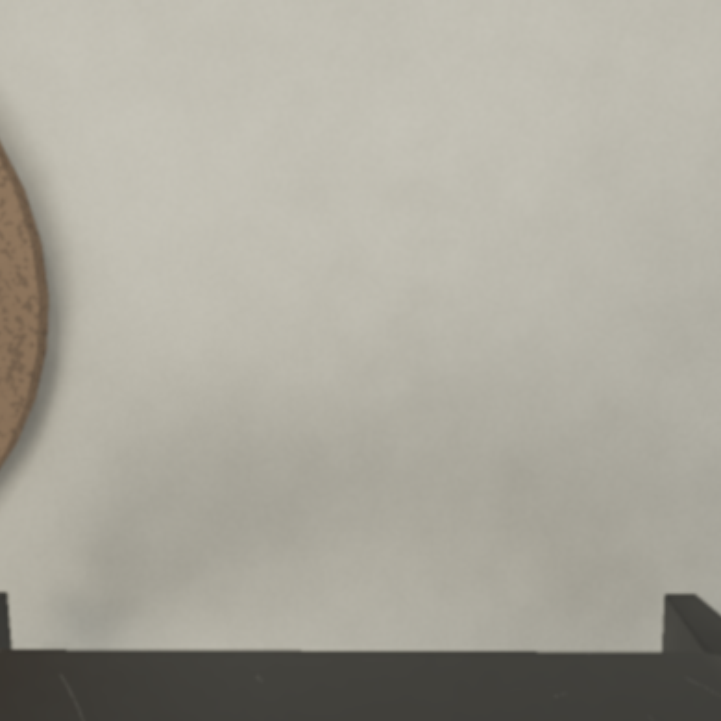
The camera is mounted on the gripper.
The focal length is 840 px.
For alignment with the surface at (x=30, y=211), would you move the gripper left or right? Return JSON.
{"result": "left"}
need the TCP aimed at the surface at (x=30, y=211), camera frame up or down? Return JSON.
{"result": "up"}
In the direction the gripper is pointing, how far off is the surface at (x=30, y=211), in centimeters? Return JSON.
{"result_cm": 1.2}
